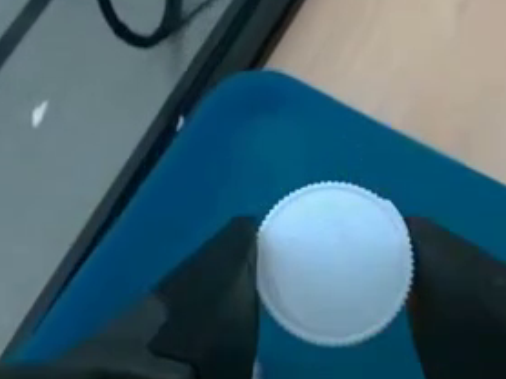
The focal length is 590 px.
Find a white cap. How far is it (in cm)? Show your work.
Location: (333, 230)
Edge pixels: (334, 183), (334, 345)
Size in the image = 345 − 183 = 162 px
True size ≈ 2.5 cm
Depth = focal length × true size ÷ size in the image = 590 × 2.5 ÷ 162 = 9.1 cm
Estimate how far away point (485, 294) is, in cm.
7.4
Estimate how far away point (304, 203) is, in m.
0.095
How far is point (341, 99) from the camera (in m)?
0.234
